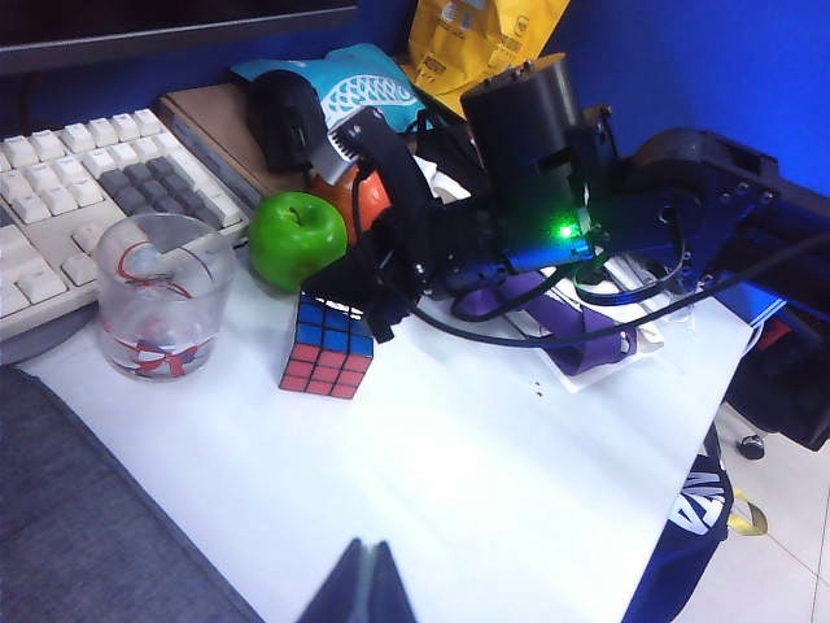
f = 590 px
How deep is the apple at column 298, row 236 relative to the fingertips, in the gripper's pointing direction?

Approximately 36.4 cm.

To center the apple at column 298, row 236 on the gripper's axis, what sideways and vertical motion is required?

9.3 cm left, 9.1 cm down.

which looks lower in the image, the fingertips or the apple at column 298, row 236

The fingertips.

